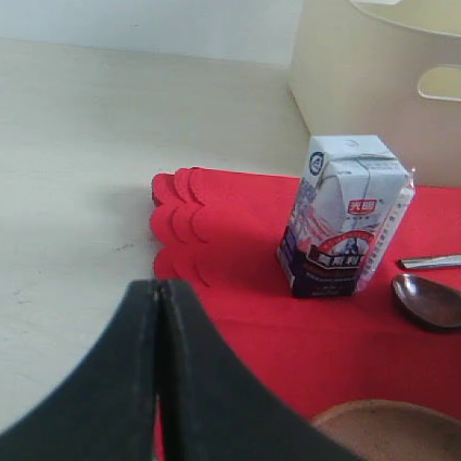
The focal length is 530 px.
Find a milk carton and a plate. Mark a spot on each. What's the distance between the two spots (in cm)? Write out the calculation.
Milk carton: pixel (354, 181), depth ~ 29.2 cm
Plate: pixel (379, 429), depth ~ 27.7 cm
Difference in the image plane ~ 12.7 cm
Depth difference = 29.2 - 27.7 = 1.5 cm
Total distance = sqrt(difference in the image plane**2 + depth difference**2) = sqrt(12.7**2 + 1.5**2) = 12.8 cm
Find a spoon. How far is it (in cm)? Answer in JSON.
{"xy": [438, 306], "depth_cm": 34.9}
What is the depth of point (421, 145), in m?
0.440
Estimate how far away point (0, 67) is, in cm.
61.2
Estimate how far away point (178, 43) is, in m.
0.674
